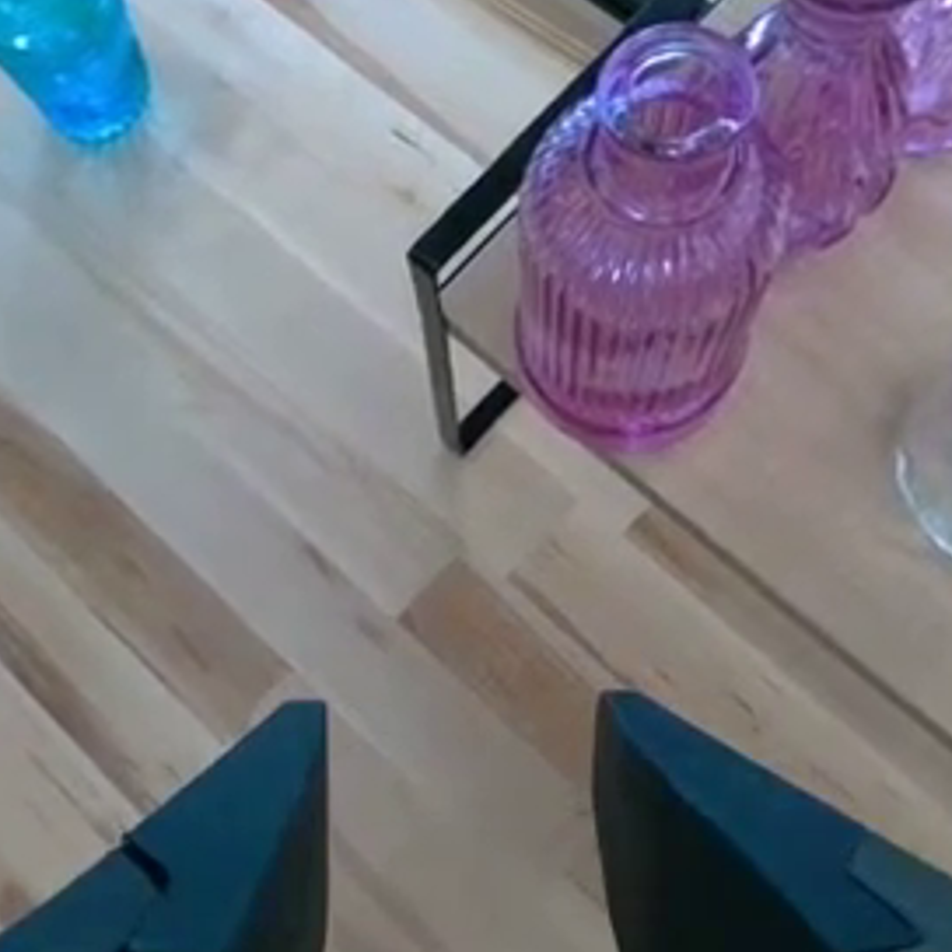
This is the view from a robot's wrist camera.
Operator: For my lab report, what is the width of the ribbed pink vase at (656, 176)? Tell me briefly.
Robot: Roughly 5.5 cm.
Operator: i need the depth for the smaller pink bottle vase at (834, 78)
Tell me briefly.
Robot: 25.8 cm from the camera.
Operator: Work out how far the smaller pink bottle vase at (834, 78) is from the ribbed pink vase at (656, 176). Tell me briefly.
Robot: approx 6.9 cm
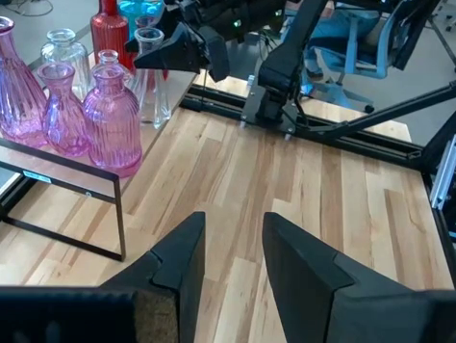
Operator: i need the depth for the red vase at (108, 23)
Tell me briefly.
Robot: 47.1 cm from the camera.
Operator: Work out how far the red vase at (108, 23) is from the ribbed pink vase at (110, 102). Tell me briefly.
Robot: approx 21.6 cm
